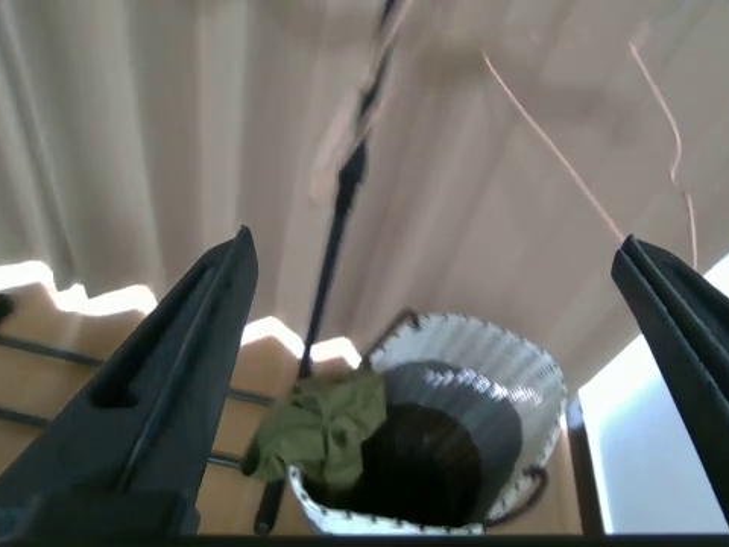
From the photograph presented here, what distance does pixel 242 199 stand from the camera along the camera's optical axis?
101.0cm

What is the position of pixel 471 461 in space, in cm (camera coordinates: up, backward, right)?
(-40.9, -104.8, 23.4)

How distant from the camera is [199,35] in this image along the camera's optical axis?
769mm

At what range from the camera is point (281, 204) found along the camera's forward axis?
101.1cm

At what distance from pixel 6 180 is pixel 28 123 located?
16.4cm

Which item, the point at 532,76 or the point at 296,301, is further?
the point at 296,301

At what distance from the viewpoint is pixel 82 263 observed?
1.139 metres

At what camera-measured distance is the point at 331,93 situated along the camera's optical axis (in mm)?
817

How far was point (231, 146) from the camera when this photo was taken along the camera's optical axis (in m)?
0.918

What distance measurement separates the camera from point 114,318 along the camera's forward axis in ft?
3.890

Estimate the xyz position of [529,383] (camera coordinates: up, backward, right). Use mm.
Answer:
(-213, -922, 319)

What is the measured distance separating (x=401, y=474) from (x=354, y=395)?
17.39 inches

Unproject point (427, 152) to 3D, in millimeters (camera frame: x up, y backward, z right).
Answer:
(228, -922, 121)

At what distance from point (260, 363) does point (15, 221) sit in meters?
0.594

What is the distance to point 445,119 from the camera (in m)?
0.866

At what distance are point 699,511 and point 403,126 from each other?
2.922ft

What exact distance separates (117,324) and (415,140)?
805 millimetres

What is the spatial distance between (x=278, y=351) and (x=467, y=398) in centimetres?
46.9

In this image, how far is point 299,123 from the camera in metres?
0.863

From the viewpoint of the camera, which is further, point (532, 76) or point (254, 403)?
point (254, 403)
